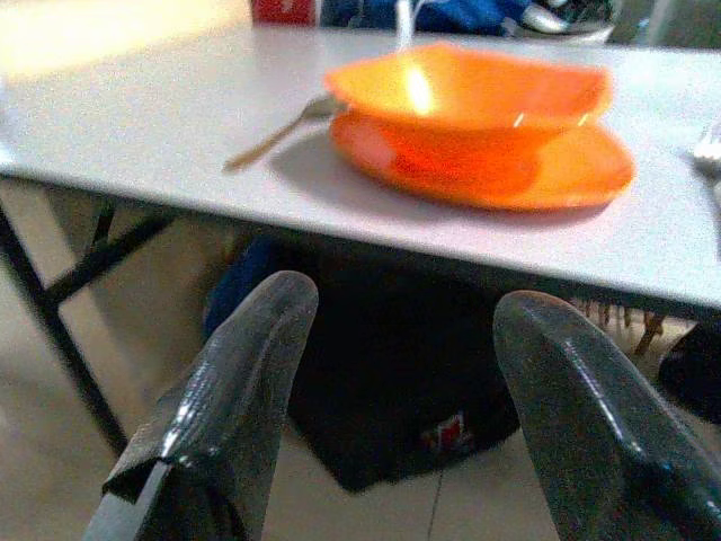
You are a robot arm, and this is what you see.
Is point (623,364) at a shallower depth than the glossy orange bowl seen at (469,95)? Yes
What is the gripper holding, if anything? Nothing
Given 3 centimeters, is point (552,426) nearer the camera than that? No
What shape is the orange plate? Round
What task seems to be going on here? Setting or clearing a table
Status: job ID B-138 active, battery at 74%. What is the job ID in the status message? B-138
